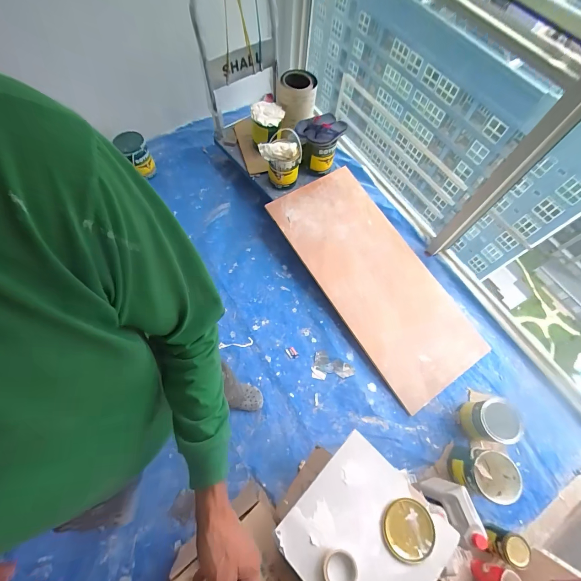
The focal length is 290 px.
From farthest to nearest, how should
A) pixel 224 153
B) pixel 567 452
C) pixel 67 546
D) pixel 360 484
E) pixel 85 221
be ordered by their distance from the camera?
pixel 224 153
pixel 567 452
pixel 67 546
pixel 360 484
pixel 85 221

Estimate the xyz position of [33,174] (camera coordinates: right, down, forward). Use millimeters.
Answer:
(-112, -51, 127)

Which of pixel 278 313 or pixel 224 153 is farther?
pixel 224 153

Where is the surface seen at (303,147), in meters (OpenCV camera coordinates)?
(0.075, -0.787, 1.617)

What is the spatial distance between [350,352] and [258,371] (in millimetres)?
459

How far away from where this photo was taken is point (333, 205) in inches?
62.89

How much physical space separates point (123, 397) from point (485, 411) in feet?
4.530

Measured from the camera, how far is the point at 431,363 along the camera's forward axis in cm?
140.4

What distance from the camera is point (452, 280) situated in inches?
64.53

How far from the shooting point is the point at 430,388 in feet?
4.452

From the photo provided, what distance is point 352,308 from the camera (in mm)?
1484

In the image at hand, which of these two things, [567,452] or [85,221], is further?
[567,452]

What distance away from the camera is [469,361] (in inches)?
56.42

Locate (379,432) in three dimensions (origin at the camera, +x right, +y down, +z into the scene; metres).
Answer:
(0.397, 0.635, 1.313)

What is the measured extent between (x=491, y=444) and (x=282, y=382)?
0.935 metres

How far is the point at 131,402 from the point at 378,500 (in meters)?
0.909

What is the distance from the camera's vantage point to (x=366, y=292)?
4.838 ft

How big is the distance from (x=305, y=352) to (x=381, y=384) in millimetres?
394

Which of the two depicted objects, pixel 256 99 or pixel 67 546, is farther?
pixel 256 99

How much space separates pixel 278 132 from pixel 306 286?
0.829 m

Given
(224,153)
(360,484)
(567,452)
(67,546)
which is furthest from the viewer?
(224,153)

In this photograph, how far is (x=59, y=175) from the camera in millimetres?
132

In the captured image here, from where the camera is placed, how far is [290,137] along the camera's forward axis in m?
1.566
